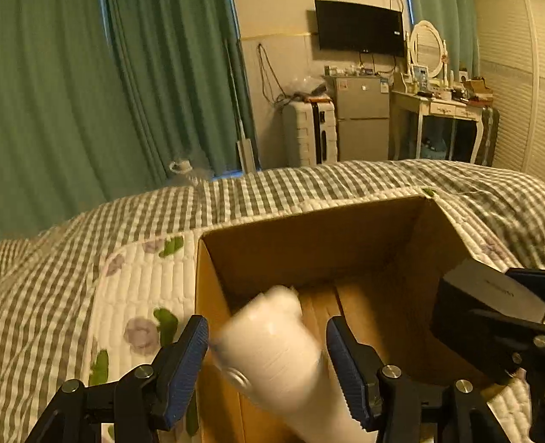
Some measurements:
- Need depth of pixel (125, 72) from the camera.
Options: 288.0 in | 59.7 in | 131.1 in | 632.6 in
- 59.7 in
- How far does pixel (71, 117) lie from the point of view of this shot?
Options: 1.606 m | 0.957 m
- 0.957 m
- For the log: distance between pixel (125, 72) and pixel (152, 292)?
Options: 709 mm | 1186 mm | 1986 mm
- 1986 mm
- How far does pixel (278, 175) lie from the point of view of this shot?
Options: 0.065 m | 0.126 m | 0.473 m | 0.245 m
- 0.473 m
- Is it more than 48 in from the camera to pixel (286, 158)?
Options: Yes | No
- Yes
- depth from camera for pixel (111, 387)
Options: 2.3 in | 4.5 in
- 2.3 in
